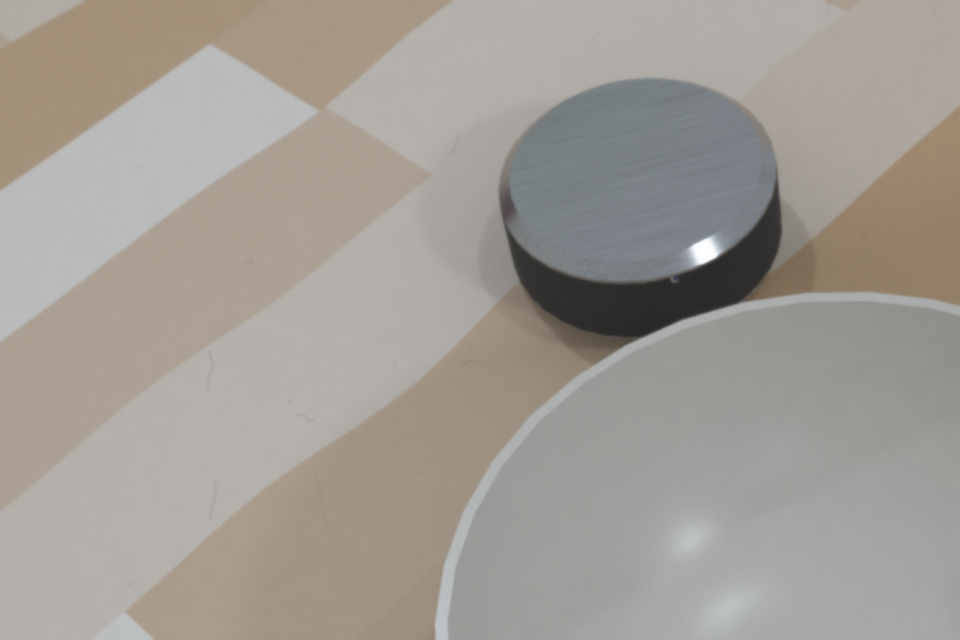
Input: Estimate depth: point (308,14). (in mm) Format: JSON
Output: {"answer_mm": 770}
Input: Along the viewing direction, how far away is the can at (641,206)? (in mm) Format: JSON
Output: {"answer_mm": 633}
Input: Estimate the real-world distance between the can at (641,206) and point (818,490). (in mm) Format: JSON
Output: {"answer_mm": 107}
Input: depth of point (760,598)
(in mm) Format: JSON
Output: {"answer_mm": 573}
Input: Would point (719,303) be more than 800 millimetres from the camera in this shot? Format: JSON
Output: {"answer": false}
